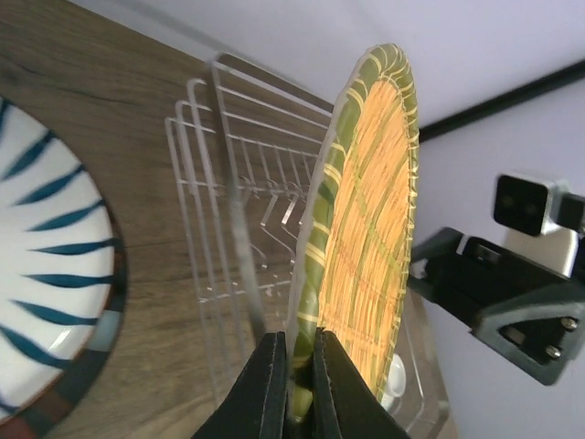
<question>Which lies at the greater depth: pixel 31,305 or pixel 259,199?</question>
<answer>Pixel 259,199 is further away.</answer>
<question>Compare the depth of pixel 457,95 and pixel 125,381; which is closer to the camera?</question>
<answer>The closer one is pixel 125,381.</answer>
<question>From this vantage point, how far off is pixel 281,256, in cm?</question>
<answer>Close to 45cm.</answer>
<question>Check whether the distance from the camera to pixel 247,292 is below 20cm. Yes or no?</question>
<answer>No.</answer>
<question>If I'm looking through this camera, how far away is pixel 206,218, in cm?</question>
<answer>Pixel 206,218 sits about 37cm away.</answer>
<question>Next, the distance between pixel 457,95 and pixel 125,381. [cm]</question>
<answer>About 72cm apart.</answer>
